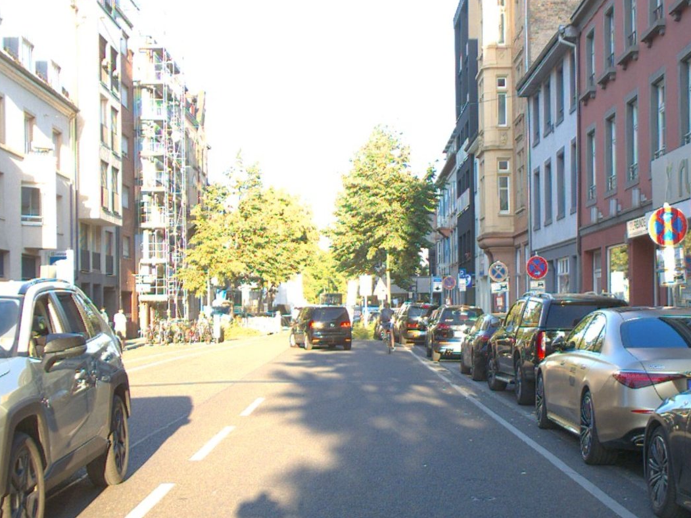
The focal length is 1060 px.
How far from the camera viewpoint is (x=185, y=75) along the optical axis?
231 feet

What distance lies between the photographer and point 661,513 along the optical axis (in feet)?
25.2

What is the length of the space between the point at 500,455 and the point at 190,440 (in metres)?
3.55

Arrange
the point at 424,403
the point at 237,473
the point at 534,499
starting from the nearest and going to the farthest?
the point at 534,499
the point at 237,473
the point at 424,403

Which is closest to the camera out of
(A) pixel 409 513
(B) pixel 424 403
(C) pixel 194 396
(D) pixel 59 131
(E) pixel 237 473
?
(A) pixel 409 513

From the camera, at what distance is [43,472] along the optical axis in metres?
6.57

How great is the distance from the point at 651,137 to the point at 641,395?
16337 mm

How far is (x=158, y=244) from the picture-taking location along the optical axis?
6341 cm

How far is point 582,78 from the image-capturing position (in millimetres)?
32334

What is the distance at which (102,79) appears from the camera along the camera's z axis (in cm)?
5202

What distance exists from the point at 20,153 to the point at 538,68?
20.2 meters

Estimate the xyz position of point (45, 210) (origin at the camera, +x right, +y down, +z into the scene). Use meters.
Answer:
(-12.12, -1.84, 43.41)

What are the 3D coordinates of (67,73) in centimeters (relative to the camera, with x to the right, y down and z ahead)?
(-1294, -818, 5017)

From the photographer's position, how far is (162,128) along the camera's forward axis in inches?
2591

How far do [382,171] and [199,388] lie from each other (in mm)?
37732

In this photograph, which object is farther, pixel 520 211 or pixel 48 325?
pixel 520 211

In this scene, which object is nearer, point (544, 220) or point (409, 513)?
point (409, 513)

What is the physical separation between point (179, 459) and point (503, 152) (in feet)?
123

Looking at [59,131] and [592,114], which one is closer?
[592,114]

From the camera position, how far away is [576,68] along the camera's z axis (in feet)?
107

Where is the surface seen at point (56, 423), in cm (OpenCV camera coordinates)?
(-189, 103, 698)

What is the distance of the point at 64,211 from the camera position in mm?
48467

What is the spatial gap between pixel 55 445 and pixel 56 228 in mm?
37919
